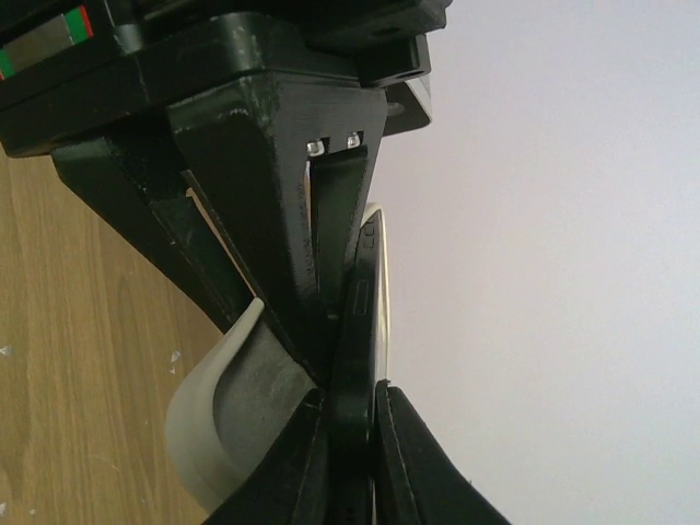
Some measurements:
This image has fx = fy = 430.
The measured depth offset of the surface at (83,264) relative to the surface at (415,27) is 22.0 centimeters.
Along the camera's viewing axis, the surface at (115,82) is 7.4 centimeters out.
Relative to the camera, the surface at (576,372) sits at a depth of 44.6 centimeters.
